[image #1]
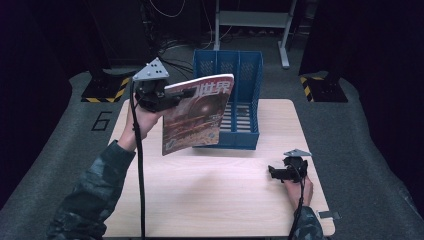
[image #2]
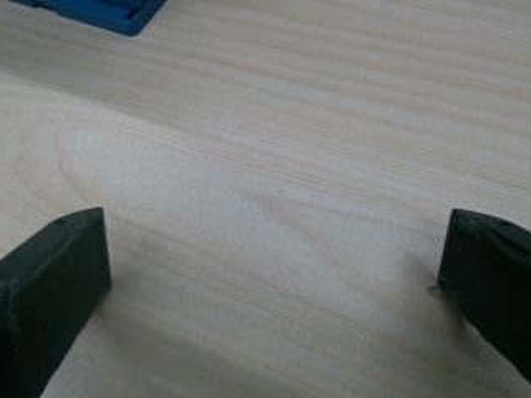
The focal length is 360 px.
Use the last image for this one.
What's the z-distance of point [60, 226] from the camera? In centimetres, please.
6.8

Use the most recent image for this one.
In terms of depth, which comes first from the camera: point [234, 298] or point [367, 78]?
point [234, 298]

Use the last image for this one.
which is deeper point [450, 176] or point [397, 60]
point [397, 60]

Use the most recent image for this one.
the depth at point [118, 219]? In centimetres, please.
10.5

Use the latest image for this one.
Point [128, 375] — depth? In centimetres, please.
8.6

